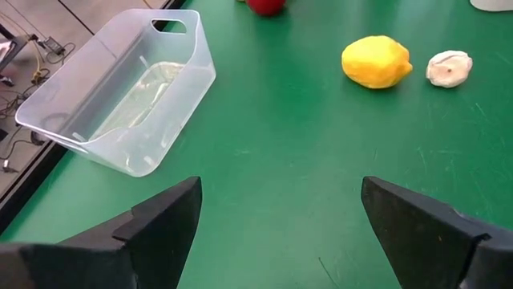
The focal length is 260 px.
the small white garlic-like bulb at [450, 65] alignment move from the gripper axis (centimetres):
right 17.6, then up 4.5
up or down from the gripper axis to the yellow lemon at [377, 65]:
up
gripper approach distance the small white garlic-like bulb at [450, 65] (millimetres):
166
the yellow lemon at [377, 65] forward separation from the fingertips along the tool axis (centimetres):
17.1
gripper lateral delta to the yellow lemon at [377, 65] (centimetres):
right 10.6
